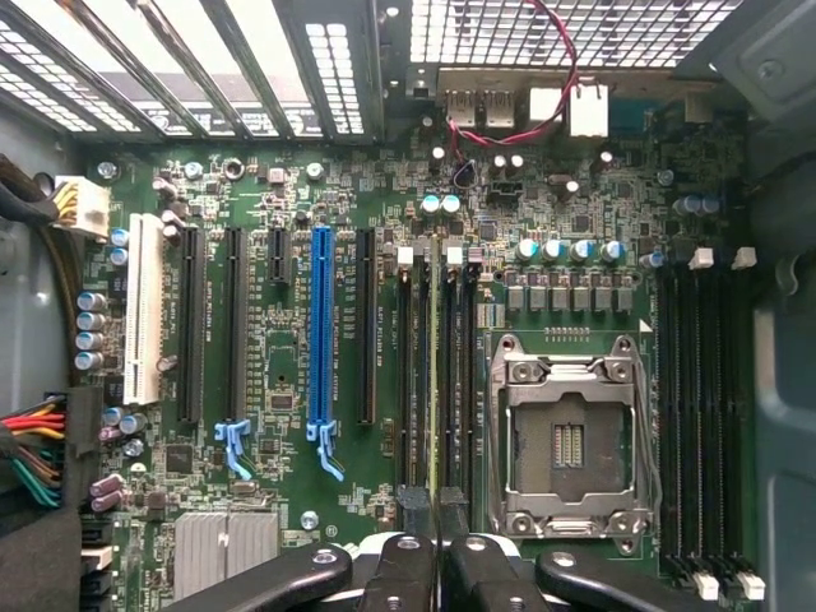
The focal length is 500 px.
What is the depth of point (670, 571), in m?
0.23
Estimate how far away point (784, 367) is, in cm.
23.0
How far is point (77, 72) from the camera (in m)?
0.18
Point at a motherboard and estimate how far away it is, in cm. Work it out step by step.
Location: (327, 330)
Edge pixels: (86, 375), (750, 348)
Size in the image = sqrt((750 - 86)^2 + (375 - 348)^2) = 665 px
Real size: about 31.9 cm
Depth = focal length * real size / size in the image = 500 * 31.9 / 665 = 24.0 cm
